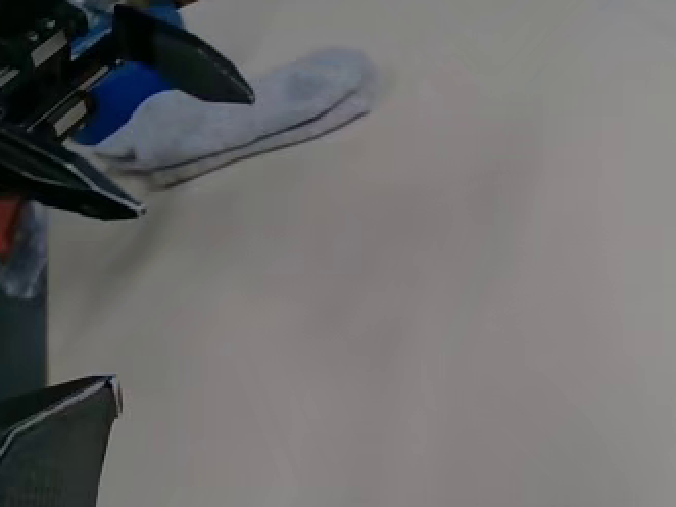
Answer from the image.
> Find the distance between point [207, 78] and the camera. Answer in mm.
377 millimetres.
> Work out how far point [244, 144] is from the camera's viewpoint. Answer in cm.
51.8 centimetres.
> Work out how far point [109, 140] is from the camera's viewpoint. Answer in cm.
58.2 centimetres.
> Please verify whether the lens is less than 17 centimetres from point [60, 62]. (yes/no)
No.
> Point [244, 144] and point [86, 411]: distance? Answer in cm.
43.4 centimetres.
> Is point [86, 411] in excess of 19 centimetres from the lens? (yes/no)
No.
